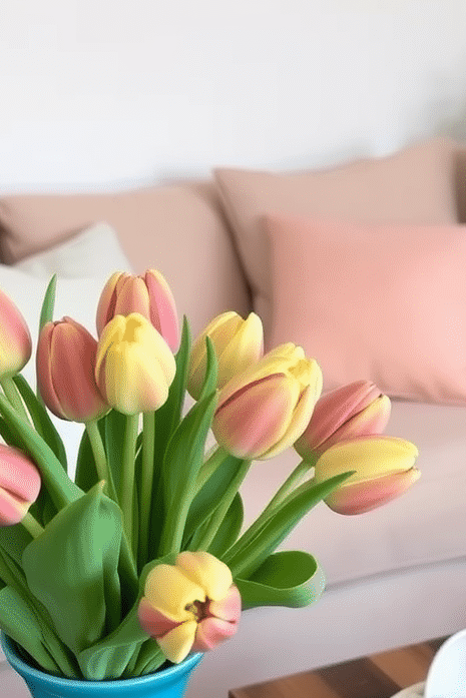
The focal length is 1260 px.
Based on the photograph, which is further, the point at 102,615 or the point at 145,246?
the point at 145,246

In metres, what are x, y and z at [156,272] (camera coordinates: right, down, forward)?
(-0.04, -0.04, 0.72)

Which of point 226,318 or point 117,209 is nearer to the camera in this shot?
point 226,318

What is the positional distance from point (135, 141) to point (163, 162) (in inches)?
2.9

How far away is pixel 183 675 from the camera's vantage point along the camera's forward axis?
77cm

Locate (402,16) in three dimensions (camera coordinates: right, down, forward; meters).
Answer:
(0.36, -0.70, 2.75)

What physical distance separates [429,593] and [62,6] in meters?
1.29

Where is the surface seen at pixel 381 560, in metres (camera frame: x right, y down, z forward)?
(0.23, 0.32, 1.91)

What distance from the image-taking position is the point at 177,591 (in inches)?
25.1

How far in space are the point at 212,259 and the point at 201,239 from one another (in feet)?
0.14

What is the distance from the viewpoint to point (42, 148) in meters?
2.52

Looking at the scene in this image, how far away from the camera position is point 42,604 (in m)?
0.73

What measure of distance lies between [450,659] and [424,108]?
6.12ft

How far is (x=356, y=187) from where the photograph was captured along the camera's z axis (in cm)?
247

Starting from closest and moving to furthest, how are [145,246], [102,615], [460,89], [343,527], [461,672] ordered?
[102,615]
[461,672]
[343,527]
[145,246]
[460,89]

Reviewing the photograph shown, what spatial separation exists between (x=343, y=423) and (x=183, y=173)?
76.4 inches

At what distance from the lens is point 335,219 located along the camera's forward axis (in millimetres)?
2378

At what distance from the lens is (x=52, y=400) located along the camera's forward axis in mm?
700

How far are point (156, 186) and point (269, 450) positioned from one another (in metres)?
1.90

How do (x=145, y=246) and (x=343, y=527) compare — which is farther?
(x=145, y=246)

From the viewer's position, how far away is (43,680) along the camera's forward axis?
740mm

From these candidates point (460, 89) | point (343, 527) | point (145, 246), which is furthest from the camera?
point (460, 89)

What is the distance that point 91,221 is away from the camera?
2.29m
